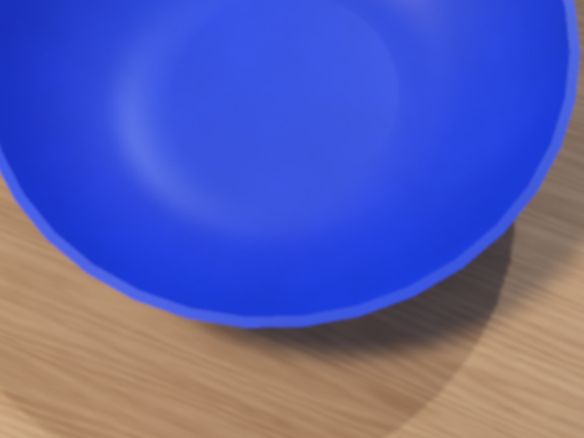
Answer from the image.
depth of the bowl located at <276, 64>
a) 35.6 cm
b) 170.1 cm
c) 16.3 cm
d) 77.8 cm

a

depth of the point at <548, 371>
a) 14.6 cm
b) 31.9 cm

b

From where this photo was taken, how far away is the point at <347, 20>?
a) 55.7 cm
b) 36.1 cm

b

From this vantage point, how far off is the point at <290, 114>?
a) 17.4 cm
b) 35.0 cm
c) 140.5 cm
d) 70.1 cm

b

Depth to the point at <531, 291>, please.
a) 54.0 cm
b) 32.8 cm

b

